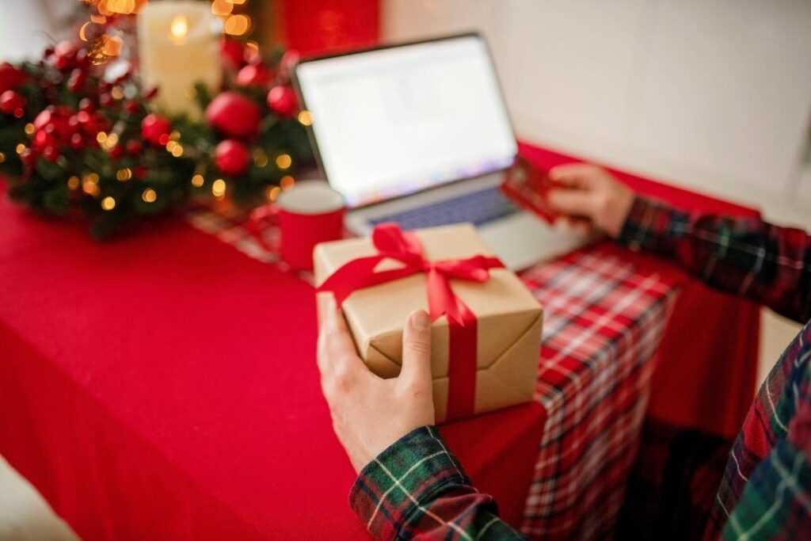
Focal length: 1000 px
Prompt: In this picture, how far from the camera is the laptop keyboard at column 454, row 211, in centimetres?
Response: Approximately 118 centimetres.

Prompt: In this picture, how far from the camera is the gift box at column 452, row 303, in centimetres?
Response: Approximately 83 centimetres.

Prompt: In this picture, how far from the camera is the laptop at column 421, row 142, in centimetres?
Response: Approximately 121 centimetres.

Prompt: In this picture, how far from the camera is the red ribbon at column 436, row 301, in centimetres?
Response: Approximately 83 centimetres.

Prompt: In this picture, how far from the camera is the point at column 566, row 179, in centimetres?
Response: Approximately 116 centimetres.

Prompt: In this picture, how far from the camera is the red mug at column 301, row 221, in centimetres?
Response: Approximately 102 centimetres.

